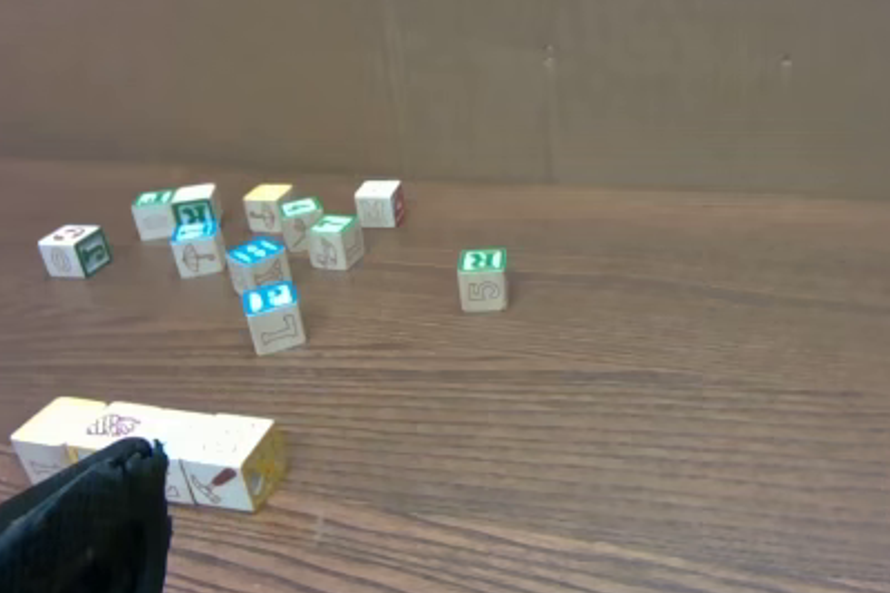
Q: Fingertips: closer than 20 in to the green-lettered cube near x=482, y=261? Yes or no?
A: Yes
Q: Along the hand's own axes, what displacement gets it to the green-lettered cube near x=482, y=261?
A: Left by 1.9 in, down by 5.8 in, forward by 13.3 in
